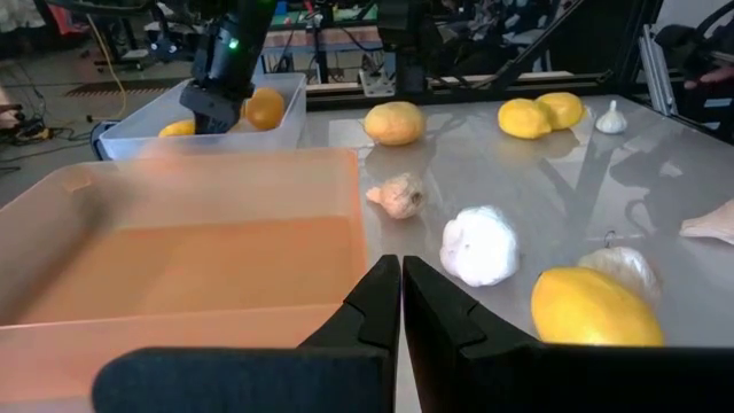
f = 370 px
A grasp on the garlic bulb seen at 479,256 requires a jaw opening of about 5 cm.
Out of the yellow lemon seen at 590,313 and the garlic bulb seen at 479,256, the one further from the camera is the garlic bulb.
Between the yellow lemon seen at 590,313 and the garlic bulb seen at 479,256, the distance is 7 cm.
